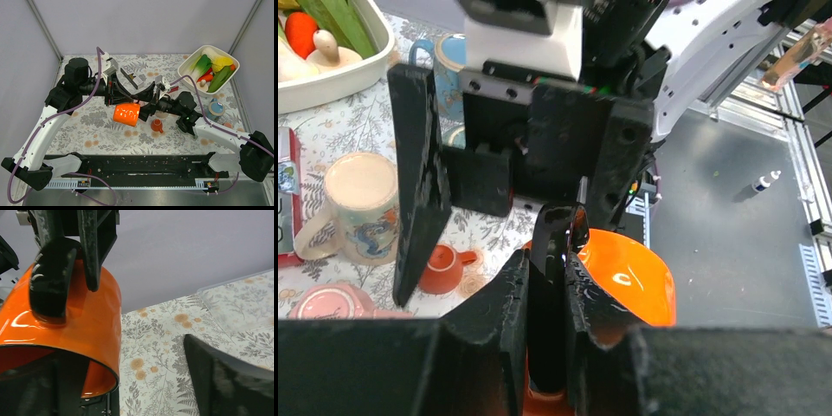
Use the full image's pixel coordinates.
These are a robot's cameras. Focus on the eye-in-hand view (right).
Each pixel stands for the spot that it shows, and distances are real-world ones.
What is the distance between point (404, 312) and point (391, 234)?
10.6 cm

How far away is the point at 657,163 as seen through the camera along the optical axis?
0.733 metres

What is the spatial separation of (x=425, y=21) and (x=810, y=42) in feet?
3.009

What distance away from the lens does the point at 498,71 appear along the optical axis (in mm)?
194

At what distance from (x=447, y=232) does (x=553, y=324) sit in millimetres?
446

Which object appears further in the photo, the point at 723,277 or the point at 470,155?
the point at 723,277

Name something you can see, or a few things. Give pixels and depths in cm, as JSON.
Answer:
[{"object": "pink cup", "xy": [334, 304], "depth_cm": 35.2}, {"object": "cream patterned mug", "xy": [360, 208], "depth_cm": 37.6}, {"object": "handle", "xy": [556, 252], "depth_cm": 12.7}]

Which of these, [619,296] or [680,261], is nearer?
[619,296]

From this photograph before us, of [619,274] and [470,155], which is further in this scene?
[470,155]

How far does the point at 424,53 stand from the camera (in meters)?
0.686

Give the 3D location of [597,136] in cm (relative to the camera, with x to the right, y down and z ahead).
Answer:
(2.2, -3.7, 19.4)

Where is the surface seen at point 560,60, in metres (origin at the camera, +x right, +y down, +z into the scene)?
(0.003, -0.072, 0.183)

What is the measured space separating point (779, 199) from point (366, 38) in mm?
855

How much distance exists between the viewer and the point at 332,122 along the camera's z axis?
0.565 meters

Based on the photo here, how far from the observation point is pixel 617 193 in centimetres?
18.7

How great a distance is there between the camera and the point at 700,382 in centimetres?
3.1

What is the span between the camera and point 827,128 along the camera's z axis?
2.604 meters

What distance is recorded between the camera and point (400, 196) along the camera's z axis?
0.638 ft
